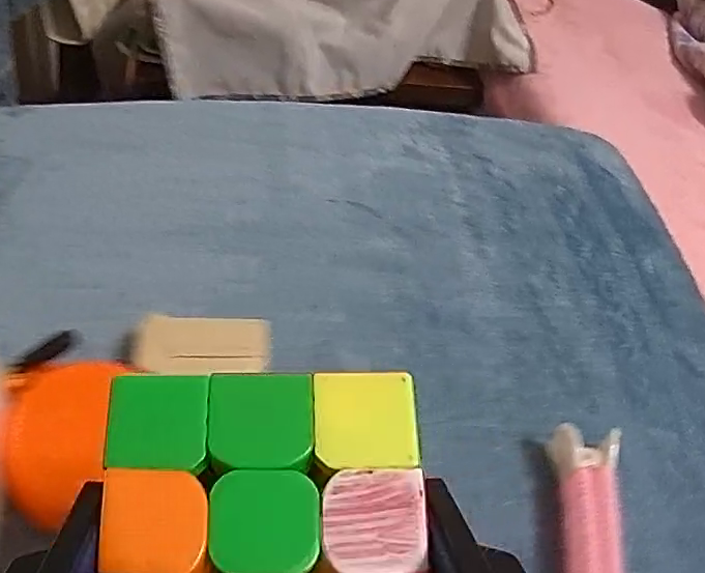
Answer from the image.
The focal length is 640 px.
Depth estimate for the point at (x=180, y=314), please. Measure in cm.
Around 32.5 cm.
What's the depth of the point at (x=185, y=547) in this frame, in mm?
Around 92 mm.
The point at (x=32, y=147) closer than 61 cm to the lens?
Yes.
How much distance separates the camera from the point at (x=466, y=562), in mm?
Around 87 mm.
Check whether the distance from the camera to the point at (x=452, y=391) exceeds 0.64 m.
No.
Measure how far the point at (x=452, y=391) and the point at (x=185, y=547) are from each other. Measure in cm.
Around 23.7 cm.
